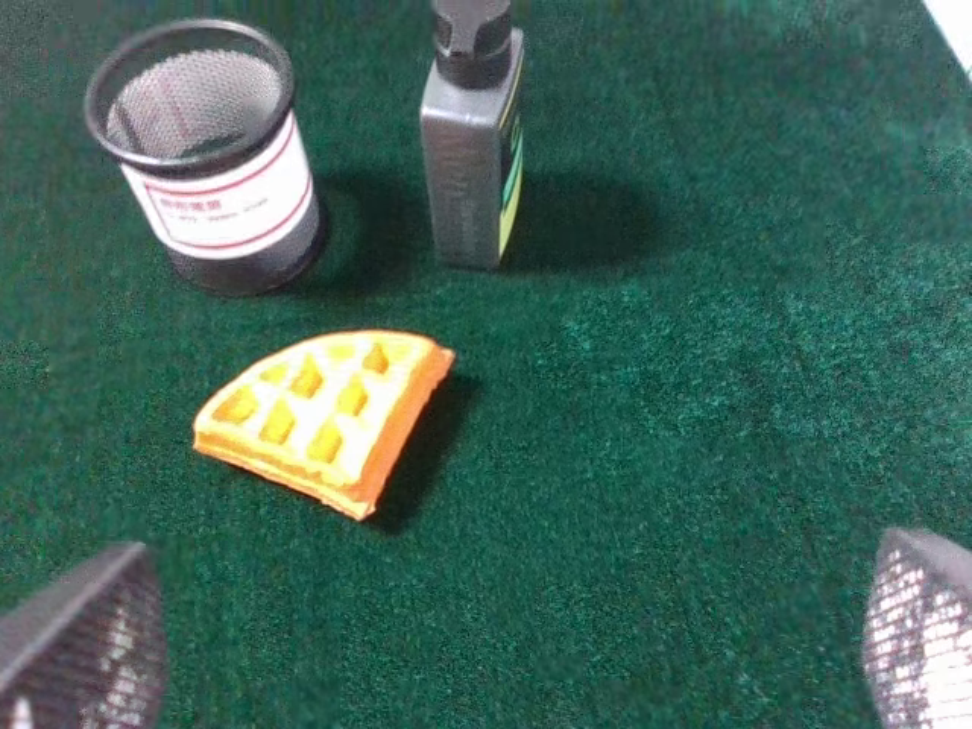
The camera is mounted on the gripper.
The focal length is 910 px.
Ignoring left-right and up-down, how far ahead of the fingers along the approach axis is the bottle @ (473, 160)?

30.5 centimeters

